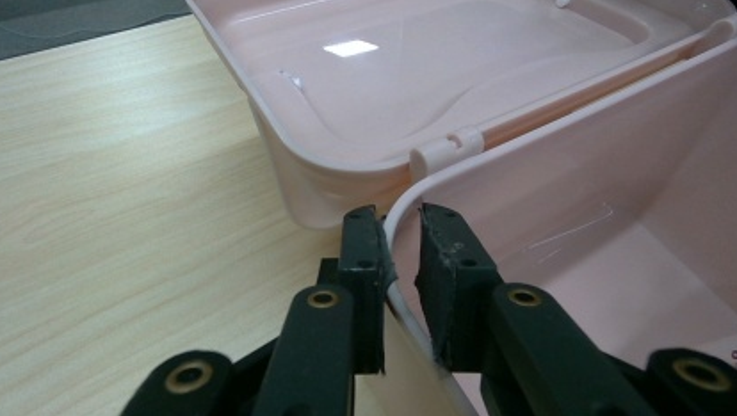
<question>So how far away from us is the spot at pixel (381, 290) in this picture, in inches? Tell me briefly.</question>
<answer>The spot at pixel (381, 290) sits 3.0 inches from the camera.</answer>
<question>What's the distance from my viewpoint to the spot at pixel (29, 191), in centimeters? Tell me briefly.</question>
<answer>From the lens, the spot at pixel (29, 191) is about 23.3 centimeters away.</answer>
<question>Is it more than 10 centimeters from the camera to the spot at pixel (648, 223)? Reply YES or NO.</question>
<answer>YES</answer>
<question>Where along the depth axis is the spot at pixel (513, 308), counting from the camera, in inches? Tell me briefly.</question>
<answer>The depth of the spot at pixel (513, 308) is 2.5 inches.</answer>
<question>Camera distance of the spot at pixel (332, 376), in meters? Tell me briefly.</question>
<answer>In camera coordinates, the spot at pixel (332, 376) has a depth of 0.053 meters.</answer>
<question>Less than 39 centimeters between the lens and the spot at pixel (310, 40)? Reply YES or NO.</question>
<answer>YES</answer>
